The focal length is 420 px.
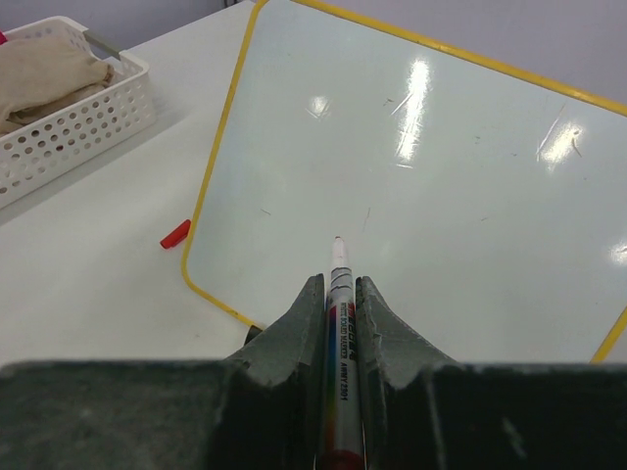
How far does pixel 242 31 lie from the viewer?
802mm

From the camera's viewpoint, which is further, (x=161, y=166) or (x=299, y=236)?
(x=161, y=166)

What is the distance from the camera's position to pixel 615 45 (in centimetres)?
52.0

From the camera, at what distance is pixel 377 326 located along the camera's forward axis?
3.73 inches

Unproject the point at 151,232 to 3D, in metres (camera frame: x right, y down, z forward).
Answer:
(-0.185, -0.003, 0.502)

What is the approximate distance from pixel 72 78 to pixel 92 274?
0.846 feet

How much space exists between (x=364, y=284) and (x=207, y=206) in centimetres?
29.5

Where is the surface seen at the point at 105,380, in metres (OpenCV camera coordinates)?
(-0.016, 0.012, 0.035)

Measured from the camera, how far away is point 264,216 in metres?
0.375

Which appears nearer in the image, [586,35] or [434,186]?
[434,186]

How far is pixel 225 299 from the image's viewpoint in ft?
1.335

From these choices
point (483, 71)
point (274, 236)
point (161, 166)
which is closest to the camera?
point (483, 71)

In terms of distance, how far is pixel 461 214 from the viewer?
30.0 centimetres

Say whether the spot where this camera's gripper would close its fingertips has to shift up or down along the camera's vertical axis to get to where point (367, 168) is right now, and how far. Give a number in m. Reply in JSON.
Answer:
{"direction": "up", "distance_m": 0.068}

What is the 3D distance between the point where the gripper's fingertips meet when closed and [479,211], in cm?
18.5

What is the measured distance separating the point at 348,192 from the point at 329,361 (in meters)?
0.241

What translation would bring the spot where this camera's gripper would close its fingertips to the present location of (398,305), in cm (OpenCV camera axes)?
(5.8, 3.8, 18.3)

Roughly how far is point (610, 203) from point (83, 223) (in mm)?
522

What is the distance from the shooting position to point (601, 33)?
1.716ft

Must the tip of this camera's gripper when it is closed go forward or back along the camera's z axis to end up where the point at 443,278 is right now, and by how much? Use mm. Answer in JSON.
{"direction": "forward", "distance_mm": 164}

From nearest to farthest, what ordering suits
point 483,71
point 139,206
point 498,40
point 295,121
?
point 483,71
point 295,121
point 139,206
point 498,40

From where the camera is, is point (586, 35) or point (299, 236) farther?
point (586, 35)

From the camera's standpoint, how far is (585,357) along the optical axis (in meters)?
0.277

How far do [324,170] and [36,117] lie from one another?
1.217 ft

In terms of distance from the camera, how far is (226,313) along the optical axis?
1.433 ft

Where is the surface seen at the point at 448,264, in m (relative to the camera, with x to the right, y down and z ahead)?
(0.101, 0.022, 0.310)

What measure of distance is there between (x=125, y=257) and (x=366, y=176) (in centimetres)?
29.9
